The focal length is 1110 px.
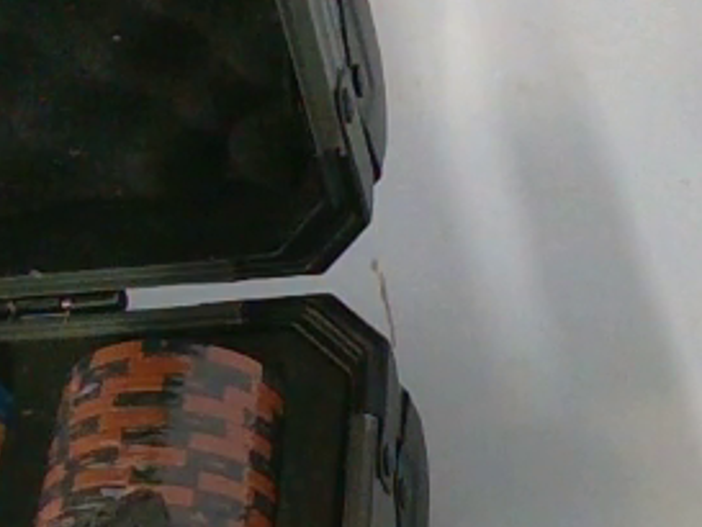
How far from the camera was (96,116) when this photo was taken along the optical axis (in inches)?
8.28

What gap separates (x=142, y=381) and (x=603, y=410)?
0.338ft

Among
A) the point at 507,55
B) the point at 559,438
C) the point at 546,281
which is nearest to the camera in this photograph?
the point at 559,438

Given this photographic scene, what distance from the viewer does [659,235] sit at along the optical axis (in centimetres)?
26.1

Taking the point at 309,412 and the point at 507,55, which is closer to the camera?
the point at 309,412

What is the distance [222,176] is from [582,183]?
103 millimetres

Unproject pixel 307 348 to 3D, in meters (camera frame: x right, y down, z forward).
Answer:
(-0.007, 0.015, 0.201)

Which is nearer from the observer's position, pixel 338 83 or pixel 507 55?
pixel 338 83

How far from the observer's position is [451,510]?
0.23 meters

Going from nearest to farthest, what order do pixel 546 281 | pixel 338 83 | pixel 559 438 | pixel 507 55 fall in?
pixel 338 83, pixel 559 438, pixel 546 281, pixel 507 55

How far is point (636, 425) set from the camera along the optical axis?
233 mm

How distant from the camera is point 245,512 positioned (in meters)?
0.18

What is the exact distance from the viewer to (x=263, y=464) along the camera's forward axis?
18.5 cm

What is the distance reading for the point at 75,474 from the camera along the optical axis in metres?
0.18

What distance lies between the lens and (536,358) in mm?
249

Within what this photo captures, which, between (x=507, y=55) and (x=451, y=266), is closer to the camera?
(x=451, y=266)

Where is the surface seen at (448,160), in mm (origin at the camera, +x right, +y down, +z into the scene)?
(26, -26, 289)

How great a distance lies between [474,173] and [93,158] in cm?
10.5

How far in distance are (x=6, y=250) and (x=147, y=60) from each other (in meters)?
0.05

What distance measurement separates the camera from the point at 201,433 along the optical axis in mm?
183

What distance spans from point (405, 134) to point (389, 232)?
3.2 cm

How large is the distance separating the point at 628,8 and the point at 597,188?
0.06m

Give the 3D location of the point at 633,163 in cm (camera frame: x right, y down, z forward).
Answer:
(7.1, -2.5, 27.5)
